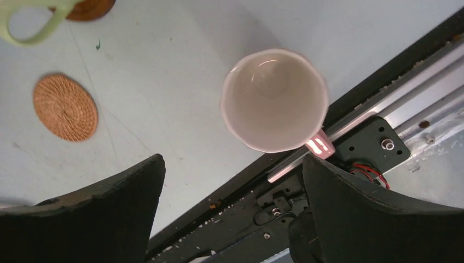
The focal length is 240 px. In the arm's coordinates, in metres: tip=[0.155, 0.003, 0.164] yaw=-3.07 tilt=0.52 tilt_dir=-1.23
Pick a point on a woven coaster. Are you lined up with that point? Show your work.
Woven coaster: at (65, 107)
Spot straight below the gripper: (242, 130)
Gap right in the picture ~ -0.269 m
Gap up in the picture ~ -0.016 m, after correcting for the viewing angle (in raw pixels, the point is above the landing spot)
Picture right, in the arm's axes = (cos(yaw), sin(yaw)) = (cos(-3.07), sin(-3.07)) = (-0.997, -0.072)
Picture up, in the arm's axes = (-sin(yaw), cos(yaw)) = (0.072, -0.997)
Move = gap right * picture right + gap up * picture up = -0.269 * (-0.997, -0.072) + (-0.016) * (0.072, -0.997) = (0.267, 0.035) m
Target = tip + move = (0.155, 0.003) + (0.267, 0.035) = (0.422, 0.038) m
Distance to move = sqrt(0.267**2 + 0.035**2) = 0.269 m
Lined up (within 0.02 m)? 0.269 >= 0.02, so no
